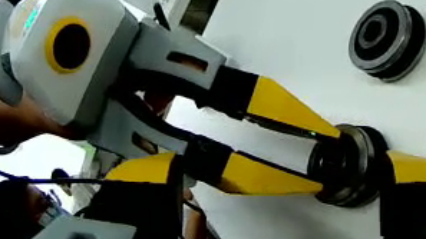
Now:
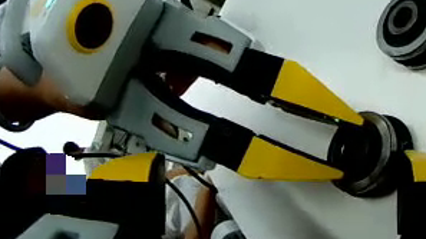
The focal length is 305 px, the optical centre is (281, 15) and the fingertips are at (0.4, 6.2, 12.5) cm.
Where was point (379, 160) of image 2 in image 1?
[358, 171]
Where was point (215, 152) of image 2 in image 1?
[195, 169]
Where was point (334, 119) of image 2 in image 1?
[311, 133]
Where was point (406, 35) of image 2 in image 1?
[377, 48]
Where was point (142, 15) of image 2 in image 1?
[119, 35]
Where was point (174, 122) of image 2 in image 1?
[153, 140]
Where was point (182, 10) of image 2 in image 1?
[158, 30]
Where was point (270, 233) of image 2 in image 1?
out of view
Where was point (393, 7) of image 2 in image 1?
[363, 23]
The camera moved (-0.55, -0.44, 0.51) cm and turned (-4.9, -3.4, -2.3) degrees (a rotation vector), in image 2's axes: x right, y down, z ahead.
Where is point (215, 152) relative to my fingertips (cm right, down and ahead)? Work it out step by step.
Same point in image 1: (195, 169)
Lens distortion: too large to triangulate
Depth ≈ 13.3 cm
Right of the camera ≈ -3.1 cm
Down from the camera ≈ 6.6 cm
Offset = (right, down, depth) - fingertips = (-3.1, 6.6, 13.3) - (0.4, 6.2, 12.5) = (-3.5, 0.4, 0.8) cm
Between the fingers? maybe
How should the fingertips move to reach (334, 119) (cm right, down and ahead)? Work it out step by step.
Same point in image 1: (311, 133)
Lens distortion: small
With the camera's turn undone = (311, 133) rotated by (4.9, 3.4, 2.3) degrees = (324, 106)
Shift in y = 106 - 119 = -13 px
Pixels from centre = 106 - 15 = 91 px
Depth = (focal length * move down - pixels from centre * move ahead) / shift = (305 * (-0.44) - 91 * 0.51) / (-13) = (-134.2 - 46.41) / (-13) = -180.61 / (-13) = 13.9 cm
Right of the camera ≈ 2.6 cm
Down from the camera ≈ 5.0 cm
Offset = (right, down, depth) - fingertips = (2.6, 5.0, 13.9) - (0.4, 6.2, 12.5) = (2.2, -1.2, 1.4) cm
Between the fingers? maybe
